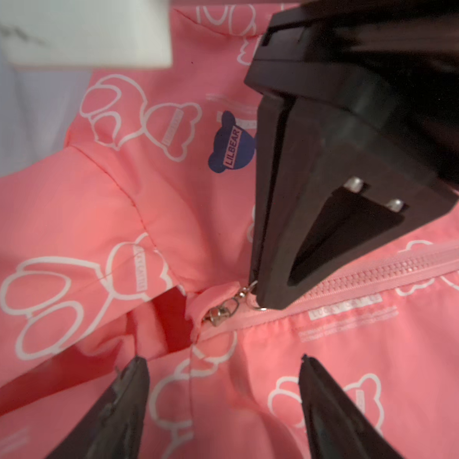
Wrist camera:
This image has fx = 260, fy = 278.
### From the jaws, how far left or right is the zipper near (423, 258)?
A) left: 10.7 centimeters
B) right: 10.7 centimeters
B

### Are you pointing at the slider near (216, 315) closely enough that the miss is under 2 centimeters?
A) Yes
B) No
A

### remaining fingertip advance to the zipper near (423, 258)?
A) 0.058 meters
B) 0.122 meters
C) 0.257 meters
A

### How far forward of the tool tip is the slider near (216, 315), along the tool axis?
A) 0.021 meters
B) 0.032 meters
B

